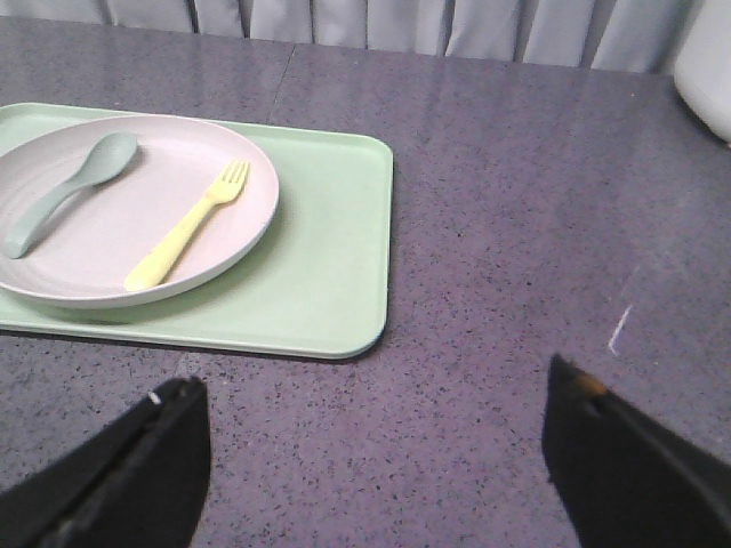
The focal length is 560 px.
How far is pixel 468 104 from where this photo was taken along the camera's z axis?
2.038ft

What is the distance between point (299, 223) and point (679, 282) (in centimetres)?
29.4

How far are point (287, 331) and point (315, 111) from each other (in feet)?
0.987

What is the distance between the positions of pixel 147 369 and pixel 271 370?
0.074m

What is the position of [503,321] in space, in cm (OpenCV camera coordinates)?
(9.8, 4.2, 38.9)

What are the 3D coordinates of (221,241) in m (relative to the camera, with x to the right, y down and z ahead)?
(-0.107, -0.015, 0.429)

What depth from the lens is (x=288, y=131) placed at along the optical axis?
539mm

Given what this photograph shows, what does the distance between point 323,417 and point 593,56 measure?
59.9 cm

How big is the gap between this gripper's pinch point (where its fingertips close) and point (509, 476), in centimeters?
22.3

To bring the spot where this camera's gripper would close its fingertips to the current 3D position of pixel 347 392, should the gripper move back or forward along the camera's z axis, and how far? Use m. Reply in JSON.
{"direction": "forward", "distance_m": 0.224}

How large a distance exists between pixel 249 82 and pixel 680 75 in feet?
1.554

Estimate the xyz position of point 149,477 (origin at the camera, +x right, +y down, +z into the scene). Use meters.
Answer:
(-0.034, 0.034, 0.089)

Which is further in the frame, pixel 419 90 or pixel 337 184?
pixel 419 90

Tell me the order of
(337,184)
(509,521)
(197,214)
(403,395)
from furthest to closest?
(337,184) → (197,214) → (403,395) → (509,521)

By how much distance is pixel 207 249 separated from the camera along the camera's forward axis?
0.421 m

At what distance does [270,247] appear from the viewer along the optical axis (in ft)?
1.404

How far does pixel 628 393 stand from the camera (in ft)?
1.157

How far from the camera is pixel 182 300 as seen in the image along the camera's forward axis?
383 mm

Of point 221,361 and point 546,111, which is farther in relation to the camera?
point 546,111

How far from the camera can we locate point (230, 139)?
1.650 feet

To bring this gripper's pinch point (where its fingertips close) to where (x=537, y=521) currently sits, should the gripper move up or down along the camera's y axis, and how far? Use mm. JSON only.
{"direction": "down", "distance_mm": 102}

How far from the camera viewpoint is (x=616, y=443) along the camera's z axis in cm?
8.6

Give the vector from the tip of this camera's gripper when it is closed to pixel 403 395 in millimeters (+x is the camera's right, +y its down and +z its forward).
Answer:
(22, 50, 224)

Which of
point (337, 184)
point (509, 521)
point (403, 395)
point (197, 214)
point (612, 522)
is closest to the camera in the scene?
point (612, 522)

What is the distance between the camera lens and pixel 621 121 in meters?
0.611

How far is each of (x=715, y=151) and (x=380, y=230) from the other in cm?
37.8

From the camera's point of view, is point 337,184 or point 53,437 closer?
point 53,437
